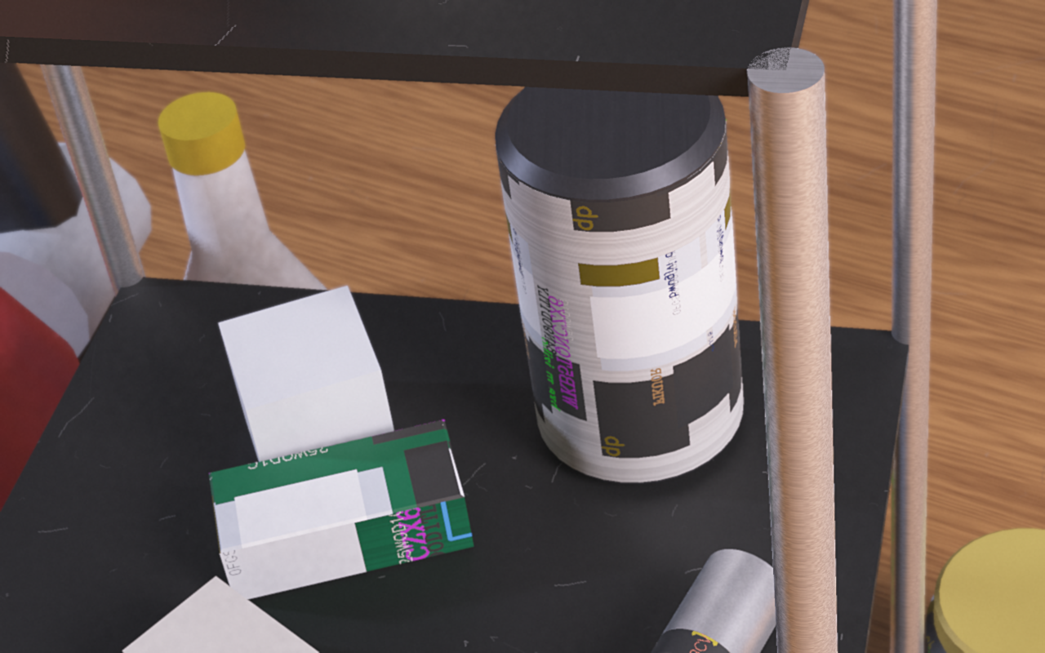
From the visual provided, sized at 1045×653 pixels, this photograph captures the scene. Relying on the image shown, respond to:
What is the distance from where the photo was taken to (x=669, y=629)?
59.6 cm

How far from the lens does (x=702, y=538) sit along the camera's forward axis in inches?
25.54

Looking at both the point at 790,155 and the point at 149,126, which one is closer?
the point at 790,155

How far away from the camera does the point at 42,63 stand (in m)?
0.388

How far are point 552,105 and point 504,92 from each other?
2.299 feet

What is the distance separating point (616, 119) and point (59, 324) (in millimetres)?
486

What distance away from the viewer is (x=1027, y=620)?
830 millimetres

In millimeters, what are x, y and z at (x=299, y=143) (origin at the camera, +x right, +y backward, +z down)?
(-135, -1295, -111)

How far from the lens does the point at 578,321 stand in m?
0.621

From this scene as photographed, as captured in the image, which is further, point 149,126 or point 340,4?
point 149,126

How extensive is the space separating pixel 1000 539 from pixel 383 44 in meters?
0.554

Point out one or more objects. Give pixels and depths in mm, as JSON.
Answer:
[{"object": "can", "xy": [624, 276], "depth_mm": 605}, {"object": "box", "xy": [340, 510], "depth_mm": 641}]

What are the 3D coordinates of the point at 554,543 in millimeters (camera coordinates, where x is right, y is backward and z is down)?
(10, -654, 66)

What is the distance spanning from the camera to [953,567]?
2.802 ft

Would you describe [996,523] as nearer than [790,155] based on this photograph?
No

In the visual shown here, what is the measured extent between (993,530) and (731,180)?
29.7 centimetres

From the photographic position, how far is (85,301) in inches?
39.77

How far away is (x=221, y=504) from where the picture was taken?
2.129 ft
